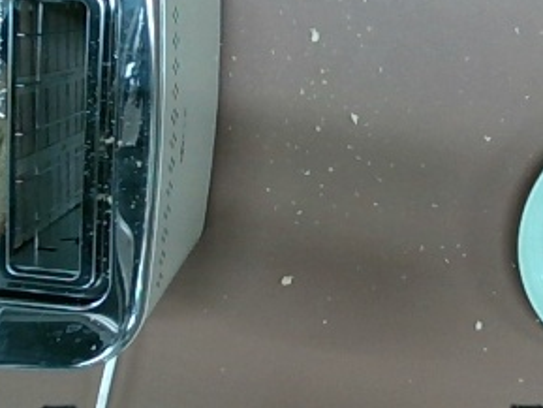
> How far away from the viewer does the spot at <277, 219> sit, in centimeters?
The depth is 55.1 centimeters.
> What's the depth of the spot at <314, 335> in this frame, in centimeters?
The depth is 57.4 centimeters.
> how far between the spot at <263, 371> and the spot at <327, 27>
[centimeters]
Roughly 27.1 centimeters.
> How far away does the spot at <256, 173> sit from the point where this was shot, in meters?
Somewhere near 0.544 meters.
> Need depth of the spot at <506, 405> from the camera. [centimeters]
The depth is 57.5 centimeters.
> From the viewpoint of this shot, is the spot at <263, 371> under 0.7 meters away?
Yes.
